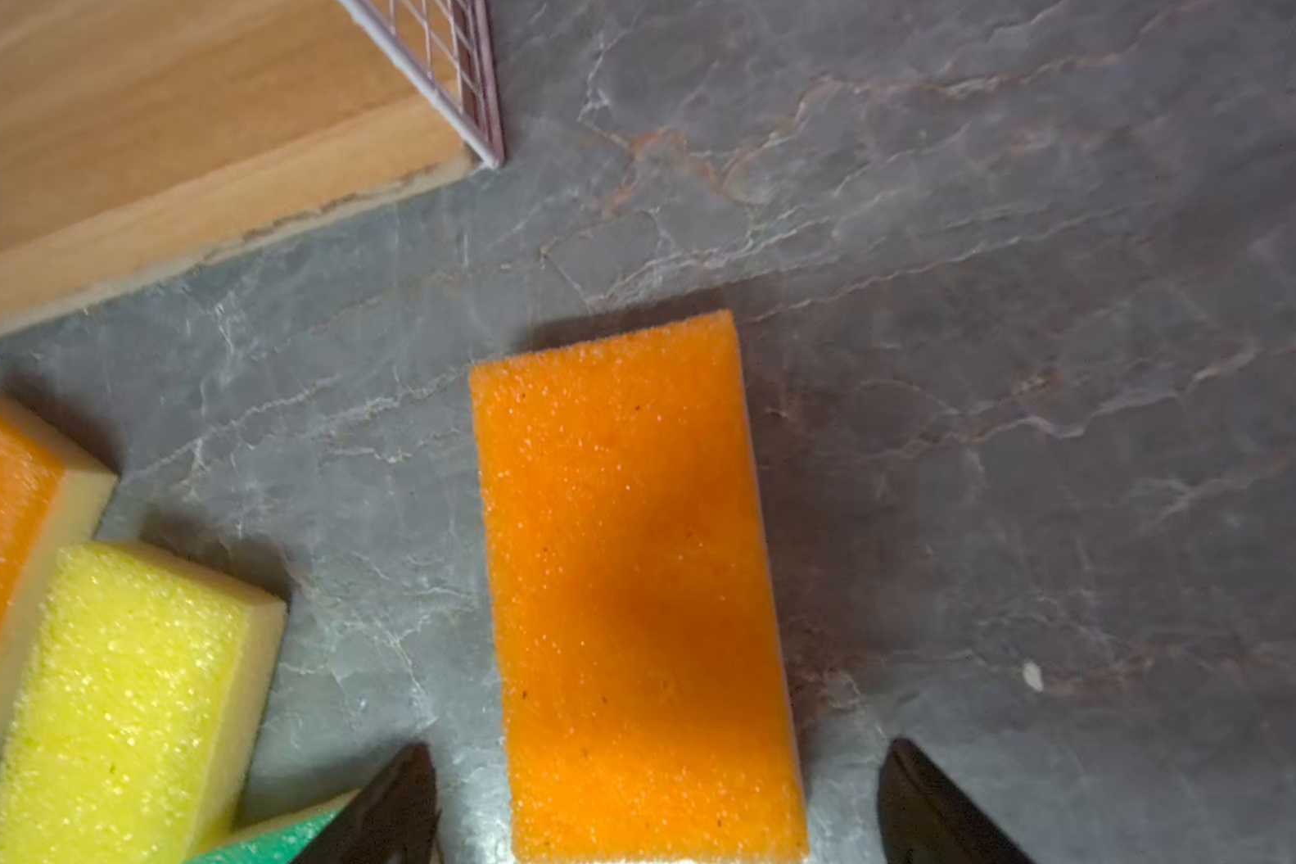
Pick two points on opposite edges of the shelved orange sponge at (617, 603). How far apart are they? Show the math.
Actual size ≈ 6.7 cm
Edge pixels: (493, 619), (770, 585)
Size in pixels = √((770 - 493)² + (619 - 585)²) = 279 px
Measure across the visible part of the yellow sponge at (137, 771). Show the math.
Actual size ≈ 7.2 cm
Edge pixels: (8, 736), (235, 798)
Size in pixels = √((235 - 8)² + (798 - 736)²) = 235 px
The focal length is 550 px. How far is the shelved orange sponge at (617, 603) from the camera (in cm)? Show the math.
Depth = focal length · actual size / size in pixels = 550 · 6.7 / 279 = 13.2 cm
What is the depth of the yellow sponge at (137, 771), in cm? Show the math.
Depth = focal length · actual size / size in pixels = 550 · 7.2 / 235 = 16.9 cm
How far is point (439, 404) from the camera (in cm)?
16.7
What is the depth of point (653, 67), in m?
0.159
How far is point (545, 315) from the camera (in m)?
0.161
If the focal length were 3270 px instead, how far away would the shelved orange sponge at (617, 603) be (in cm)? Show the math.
Depth = focal length · actual size / size in pixels = 3270 · 6.7 / 279 = 78.5 cm
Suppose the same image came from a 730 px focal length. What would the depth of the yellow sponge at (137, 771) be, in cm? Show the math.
Depth = focal length · actual size / size in pixels = 730 · 7.2 / 235 = 22.4 cm
